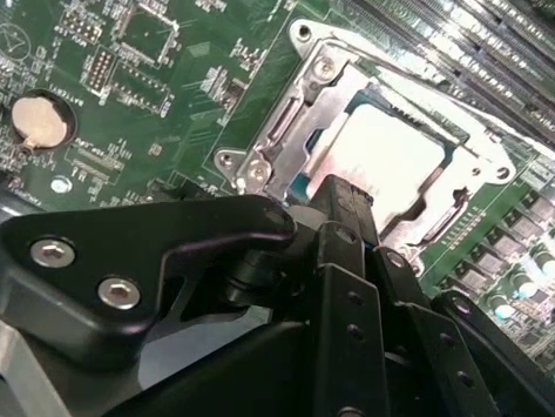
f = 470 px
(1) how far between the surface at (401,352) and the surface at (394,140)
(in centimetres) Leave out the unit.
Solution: 9.2
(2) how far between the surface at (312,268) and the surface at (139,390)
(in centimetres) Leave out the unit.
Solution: 5.0
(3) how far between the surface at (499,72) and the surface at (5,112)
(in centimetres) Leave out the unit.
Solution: 18.5
